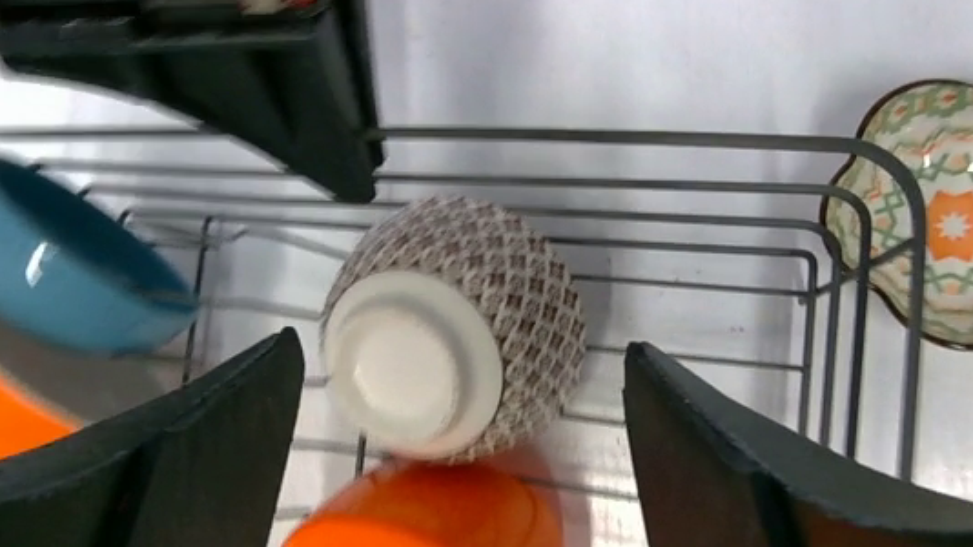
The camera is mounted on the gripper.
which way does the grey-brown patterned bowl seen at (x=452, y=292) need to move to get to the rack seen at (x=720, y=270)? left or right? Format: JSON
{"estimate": "right"}
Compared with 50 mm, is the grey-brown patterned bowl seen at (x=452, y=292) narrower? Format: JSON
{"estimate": false}
